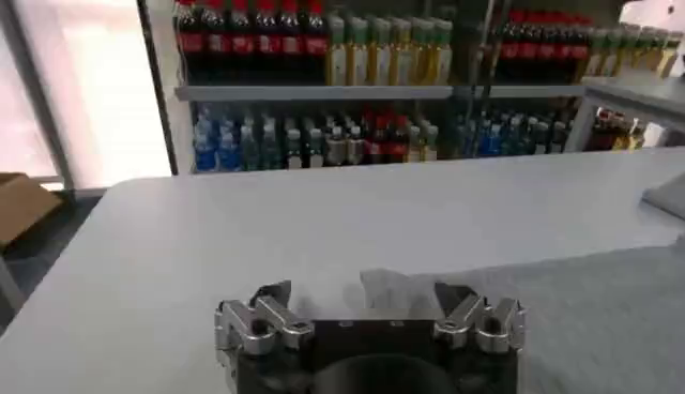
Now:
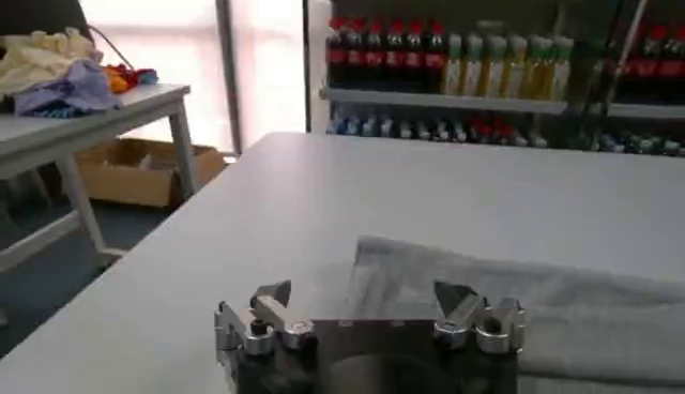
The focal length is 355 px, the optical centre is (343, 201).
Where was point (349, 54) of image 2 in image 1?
[209, 39]
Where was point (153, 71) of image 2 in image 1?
out of view
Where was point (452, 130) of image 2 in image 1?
[343, 124]
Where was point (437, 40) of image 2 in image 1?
[316, 21]
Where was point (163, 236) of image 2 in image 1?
out of view
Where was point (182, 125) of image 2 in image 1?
out of view
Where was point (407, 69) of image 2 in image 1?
[285, 56]
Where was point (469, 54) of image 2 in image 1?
[353, 37]
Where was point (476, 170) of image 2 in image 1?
[471, 208]
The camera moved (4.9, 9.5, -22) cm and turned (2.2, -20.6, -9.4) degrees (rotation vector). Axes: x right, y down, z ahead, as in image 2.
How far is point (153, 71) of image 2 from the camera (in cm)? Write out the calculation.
Same point in image 1: out of view, so can't triangulate
Depth by eye ~ 110.8 cm
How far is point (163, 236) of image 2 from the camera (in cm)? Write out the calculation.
Same point in image 1: out of view, so can't triangulate
Depth by eye ~ 34.6 cm
